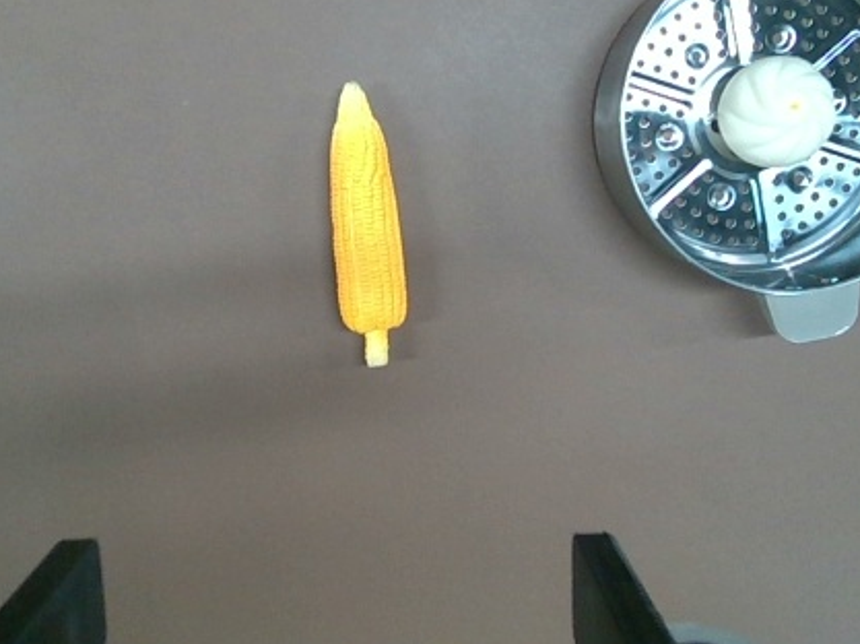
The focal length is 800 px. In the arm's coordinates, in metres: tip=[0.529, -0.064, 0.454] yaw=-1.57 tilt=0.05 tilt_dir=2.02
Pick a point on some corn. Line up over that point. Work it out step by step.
Corn: pixel (370, 238)
Where the gripper would land: (396, 261)
Gap right in the image: about -0.019 m
Gap up in the image: about 0.018 m
Image right, in the arm's axes = (cos(yaw), sin(yaw)) = (cos(-1.57), sin(-1.57)) = (0.001, -1.000)
Image up, in the arm's axes = (-sin(yaw), cos(yaw)) = (1.000, 0.001)
Move = gap right * image right + gap up * image up = -0.019 * (0.001, -1.000) + 0.018 * (1.000, 0.001) = (0.018, 0.019) m
Goal = tip + move = (0.529, -0.064) + (0.018, 0.019) = (0.547, -0.045) m
Length of the move = sqrt(0.018^2 + 0.019^2) = 0.026 m
Lined up before the move (within 0.02 m)? 0.026 >= 0.02, so no
